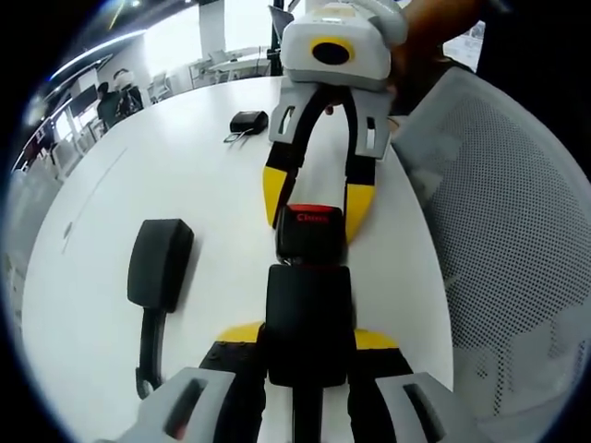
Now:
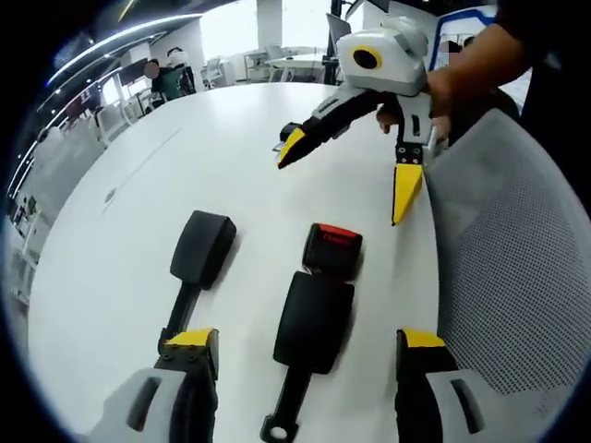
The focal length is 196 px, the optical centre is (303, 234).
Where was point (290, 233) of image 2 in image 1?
[254, 226]
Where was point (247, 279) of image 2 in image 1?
[215, 289]
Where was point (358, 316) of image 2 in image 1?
[356, 304]
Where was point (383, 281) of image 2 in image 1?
[374, 258]
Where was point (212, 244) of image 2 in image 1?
[167, 254]
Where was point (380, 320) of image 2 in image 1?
[383, 303]
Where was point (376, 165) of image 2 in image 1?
[336, 140]
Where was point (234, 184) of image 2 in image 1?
[185, 186]
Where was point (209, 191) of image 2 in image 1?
[160, 200]
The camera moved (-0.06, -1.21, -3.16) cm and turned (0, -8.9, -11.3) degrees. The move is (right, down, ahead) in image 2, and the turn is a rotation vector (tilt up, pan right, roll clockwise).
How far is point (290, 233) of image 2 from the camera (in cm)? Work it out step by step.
In image 1: (254, 226)
Lens distortion: small
Without the rotation = (254, 226) rotated by (0, 8.9, 11.3) degrees = (288, 220)
Parallax in y = 220 - 233 = -13 px
Pixels from centre = 220 - 234 = -14 px
Depth = (focal length · move down - pixels from centre · move ahead) / parallax = (196 · (-1.21) - (-14) · (-3.16)) / (-13) = (-237.16 - 44.24) / (-13) = -281.4 / (-13) = 21.6 cm
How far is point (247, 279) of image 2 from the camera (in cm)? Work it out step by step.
In image 1: (215, 289)
Lens distortion: too large to triangulate
Depth by eye ≈ 18.0 cm
